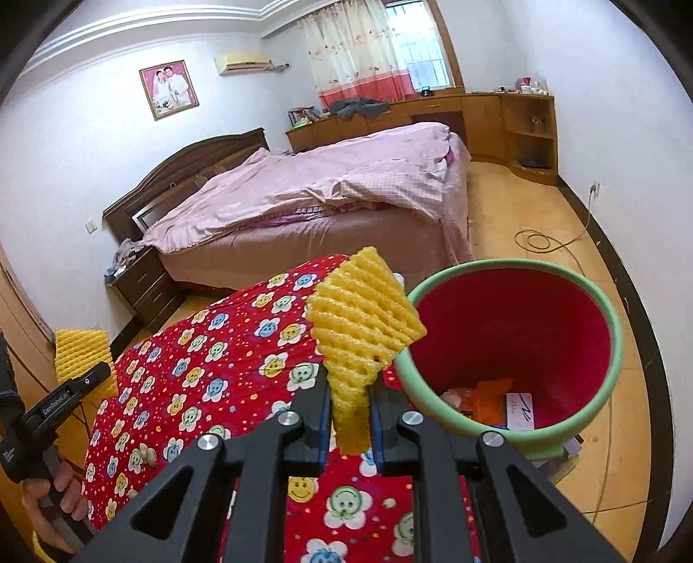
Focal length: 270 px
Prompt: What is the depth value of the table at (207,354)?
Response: Looks like 34.9 cm.

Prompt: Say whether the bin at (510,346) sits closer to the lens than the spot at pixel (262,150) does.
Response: Yep.

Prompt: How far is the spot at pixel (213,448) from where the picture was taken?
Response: It's about 6.0 cm away.

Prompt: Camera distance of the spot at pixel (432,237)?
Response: That's 75.3 cm.

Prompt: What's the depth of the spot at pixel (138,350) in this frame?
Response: I'd estimate 42.7 cm.

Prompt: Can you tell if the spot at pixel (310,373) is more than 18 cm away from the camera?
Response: Yep.

